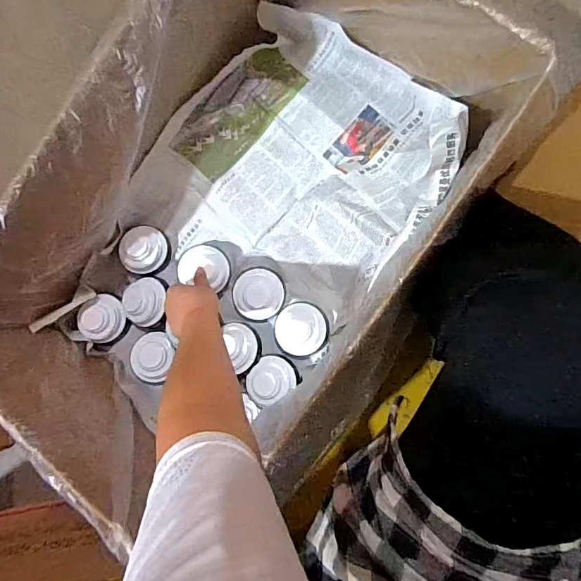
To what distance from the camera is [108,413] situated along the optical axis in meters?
0.618

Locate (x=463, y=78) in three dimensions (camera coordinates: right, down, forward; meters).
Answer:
(0.217, -0.269, 0.534)

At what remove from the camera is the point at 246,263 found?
2.382 ft

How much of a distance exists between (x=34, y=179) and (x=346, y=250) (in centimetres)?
42.5

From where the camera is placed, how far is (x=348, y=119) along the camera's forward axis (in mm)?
696

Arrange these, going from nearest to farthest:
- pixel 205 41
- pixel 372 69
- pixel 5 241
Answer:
pixel 5 241 < pixel 205 41 < pixel 372 69

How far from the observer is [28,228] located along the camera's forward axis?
1.810ft

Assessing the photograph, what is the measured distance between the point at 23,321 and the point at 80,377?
0.383 feet

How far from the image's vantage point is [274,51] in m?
0.693

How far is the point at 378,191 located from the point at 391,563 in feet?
1.521

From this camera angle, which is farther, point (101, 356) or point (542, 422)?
point (101, 356)

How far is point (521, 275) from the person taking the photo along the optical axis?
546mm

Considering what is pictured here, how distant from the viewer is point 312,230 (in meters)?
0.689

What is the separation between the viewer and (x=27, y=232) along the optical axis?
55.3 cm

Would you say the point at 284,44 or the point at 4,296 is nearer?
the point at 4,296

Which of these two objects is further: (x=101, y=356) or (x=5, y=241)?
(x=101, y=356)

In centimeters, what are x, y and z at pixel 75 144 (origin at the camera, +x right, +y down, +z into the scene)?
(-25.7, -17.8, 51.9)

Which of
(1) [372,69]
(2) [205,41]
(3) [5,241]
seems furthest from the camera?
(1) [372,69]

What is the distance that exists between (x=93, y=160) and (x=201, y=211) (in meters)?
0.227

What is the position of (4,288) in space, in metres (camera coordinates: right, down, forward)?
(-0.375, -0.007, 0.582)

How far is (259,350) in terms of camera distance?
72.6 centimetres

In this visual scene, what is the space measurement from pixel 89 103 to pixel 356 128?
0.393 m

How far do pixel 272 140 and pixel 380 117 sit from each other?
17.9 cm
